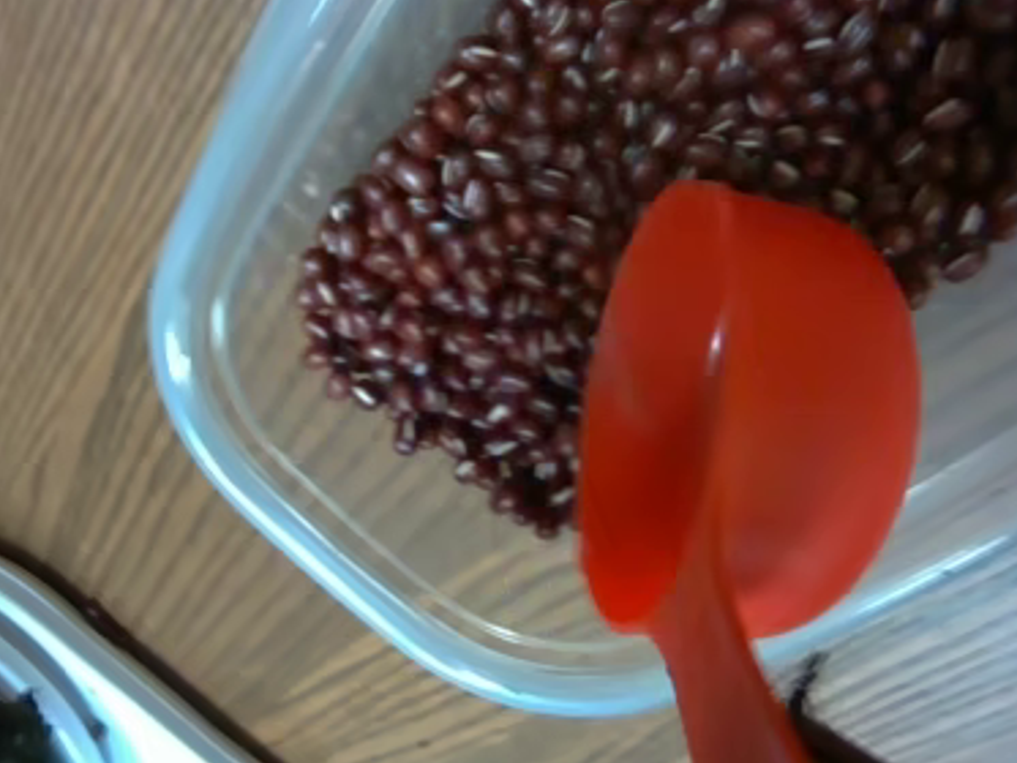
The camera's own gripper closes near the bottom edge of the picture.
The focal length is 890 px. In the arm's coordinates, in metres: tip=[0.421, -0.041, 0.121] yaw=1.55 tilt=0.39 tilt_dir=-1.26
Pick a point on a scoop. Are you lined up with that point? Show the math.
Scoop: pixel (751, 399)
Where the gripper would land: (587, 372)
Gap right in the picture ≈ 0.027 m
Gap up in the picture ≈ 0.028 m (measured parallel to the ground, though from here the point appears below the landing spot)
Picture right, in the arm's axes = (cos(yaw), sin(yaw)) = (cos(1.55), sin(1.55)) = (0.021, 1.000)
Picture up, in the arm's axes = (-sin(yaw), cos(yaw)) = (-1.000, 0.021)
Move = gap right × picture right + gap up × picture up = 0.027 × (0.021, 1.000) + 0.028 × (-1.000, 0.021) = (-0.027, 0.028) m
New position = tip + move = (0.421, -0.041) + (-0.027, 0.028) = (0.394, -0.013) m
Distance to move = √((-0.027)² + 0.028²) = 0.039 m
Lined up (within 0.02 m)? 0.039 ≥ 0.02, so no
